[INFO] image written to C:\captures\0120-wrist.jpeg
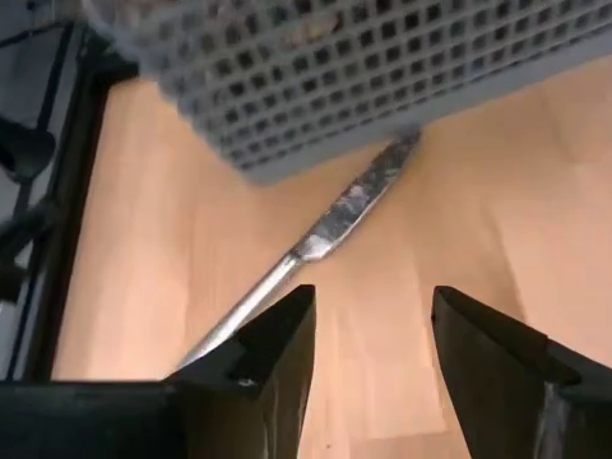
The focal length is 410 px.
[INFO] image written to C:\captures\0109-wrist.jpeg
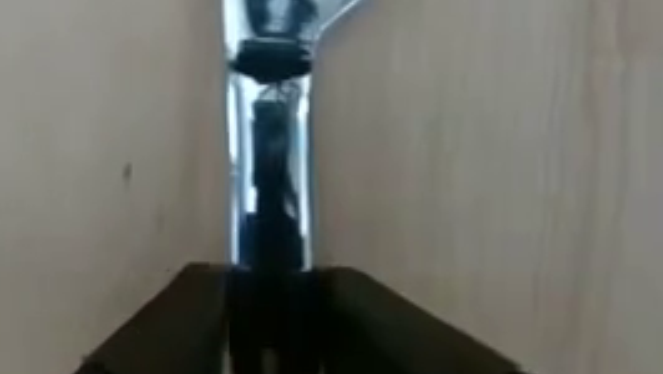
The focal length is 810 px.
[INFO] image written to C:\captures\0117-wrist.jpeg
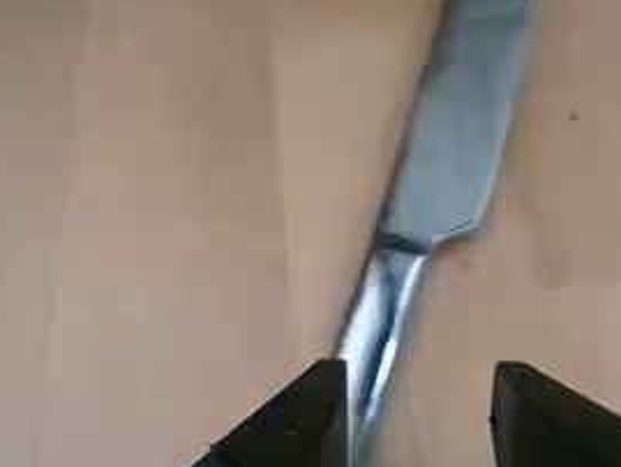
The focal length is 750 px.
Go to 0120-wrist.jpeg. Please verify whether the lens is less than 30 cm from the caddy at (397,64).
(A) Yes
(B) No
A

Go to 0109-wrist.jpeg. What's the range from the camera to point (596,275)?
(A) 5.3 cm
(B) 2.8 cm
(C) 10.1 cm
C

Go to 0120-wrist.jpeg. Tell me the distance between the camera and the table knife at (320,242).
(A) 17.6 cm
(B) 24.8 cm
B

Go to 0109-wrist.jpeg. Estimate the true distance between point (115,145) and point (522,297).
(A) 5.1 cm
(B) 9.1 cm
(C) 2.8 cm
A

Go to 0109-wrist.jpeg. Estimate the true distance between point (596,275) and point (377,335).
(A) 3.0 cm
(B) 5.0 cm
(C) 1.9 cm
A

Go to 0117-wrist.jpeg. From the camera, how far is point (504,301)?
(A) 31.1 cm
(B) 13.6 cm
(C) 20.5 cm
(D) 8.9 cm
B

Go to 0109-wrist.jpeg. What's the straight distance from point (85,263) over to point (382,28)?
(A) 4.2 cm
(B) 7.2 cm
A

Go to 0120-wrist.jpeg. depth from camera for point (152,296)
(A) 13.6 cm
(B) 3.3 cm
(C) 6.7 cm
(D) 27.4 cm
D

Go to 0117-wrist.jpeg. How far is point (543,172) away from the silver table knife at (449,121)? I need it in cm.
2.2 cm.

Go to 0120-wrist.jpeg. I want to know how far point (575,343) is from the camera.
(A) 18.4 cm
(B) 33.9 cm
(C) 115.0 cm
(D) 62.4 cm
A

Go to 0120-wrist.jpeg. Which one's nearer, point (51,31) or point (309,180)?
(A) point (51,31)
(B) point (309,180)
B

